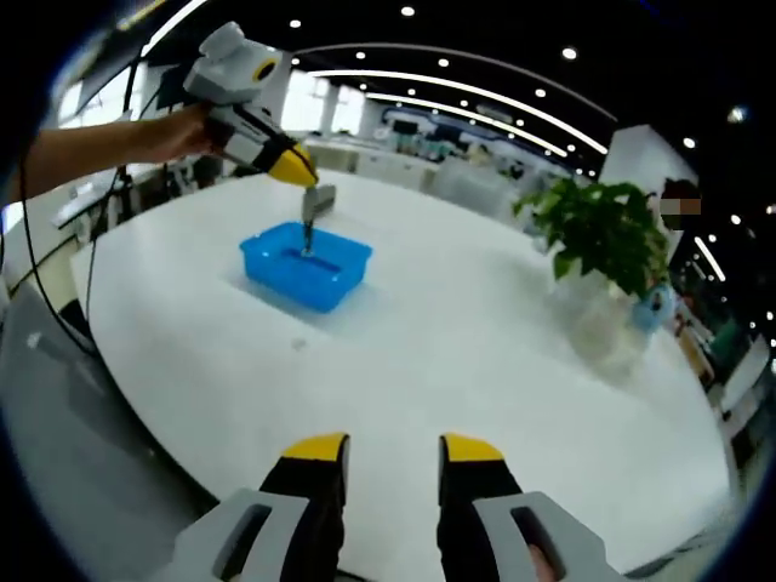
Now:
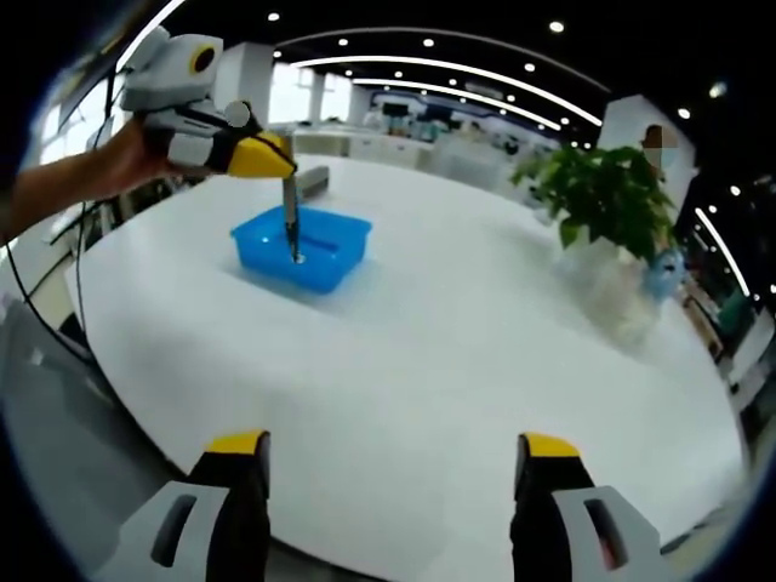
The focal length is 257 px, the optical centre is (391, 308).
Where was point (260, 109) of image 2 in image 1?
[275, 116]
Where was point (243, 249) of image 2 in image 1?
[249, 262]
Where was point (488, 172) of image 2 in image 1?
[491, 197]
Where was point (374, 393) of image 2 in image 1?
[362, 409]
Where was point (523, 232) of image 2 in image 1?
[519, 261]
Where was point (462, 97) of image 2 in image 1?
[472, 119]
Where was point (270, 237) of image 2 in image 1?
[273, 252]
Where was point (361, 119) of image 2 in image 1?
[371, 134]
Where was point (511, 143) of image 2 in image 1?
[516, 167]
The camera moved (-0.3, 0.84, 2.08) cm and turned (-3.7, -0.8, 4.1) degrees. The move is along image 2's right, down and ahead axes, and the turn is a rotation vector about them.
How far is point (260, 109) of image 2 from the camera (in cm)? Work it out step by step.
Match in image 1: (275, 116)
Lens distortion: too large to triangulate
Depth by eye ~ 261.6 cm
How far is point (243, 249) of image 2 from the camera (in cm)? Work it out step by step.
Match in image 1: (249, 262)
Lens distortion: too large to triangulate
Depth by eye ~ 30.6 cm
